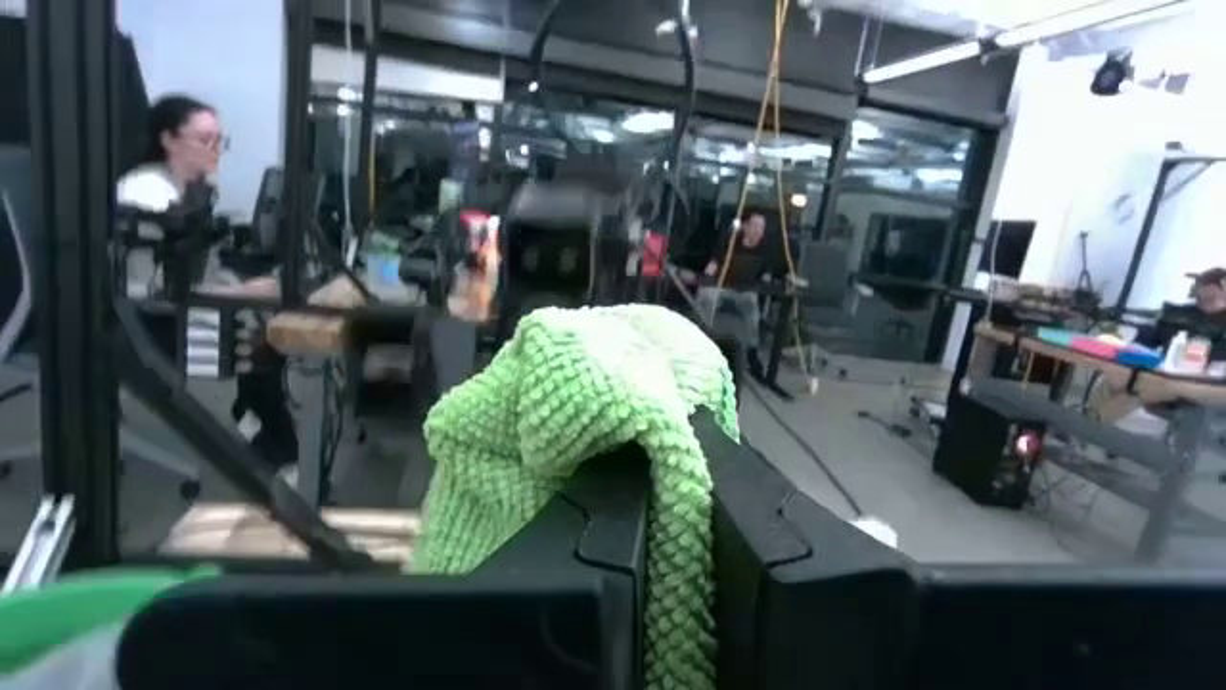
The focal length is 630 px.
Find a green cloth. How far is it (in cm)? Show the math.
Pixel: (90, 600)
Opposite edges: (86, 574), (109, 624)
Size in pixels = √((109 − 86)² + (624 − 574)²) = 55 px
Actual size ≈ 3.0 cm
Distance from the camera = focal length × actual size ÷ size in pixels = 630 × 3.0 ÷ 55 = 34.4 cm
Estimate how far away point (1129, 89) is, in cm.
393.8
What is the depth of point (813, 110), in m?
4.53
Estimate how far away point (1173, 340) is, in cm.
279.1
